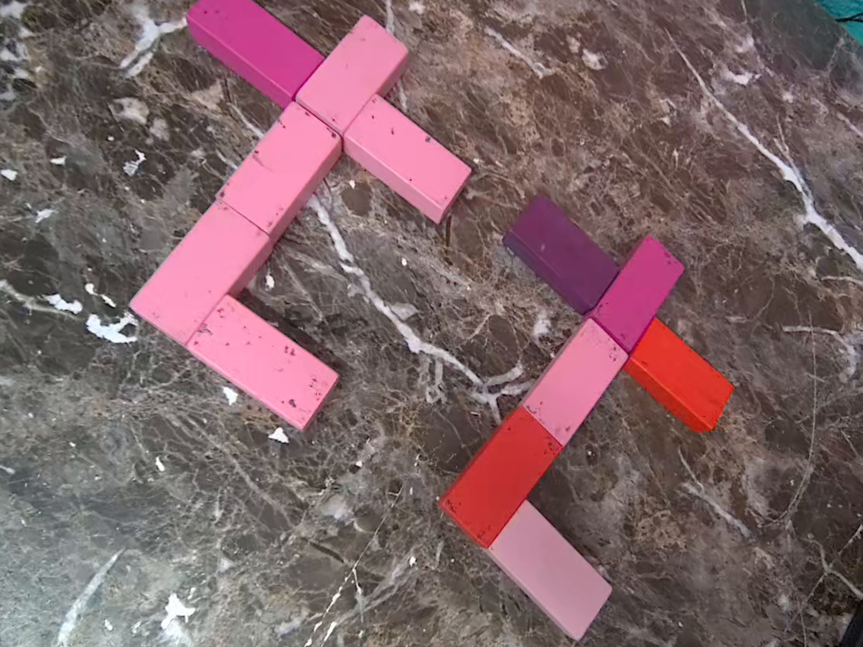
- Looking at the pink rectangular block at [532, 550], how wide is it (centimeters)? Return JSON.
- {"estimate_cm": 3.0}
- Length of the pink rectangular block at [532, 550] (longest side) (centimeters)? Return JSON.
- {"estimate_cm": 6.0}
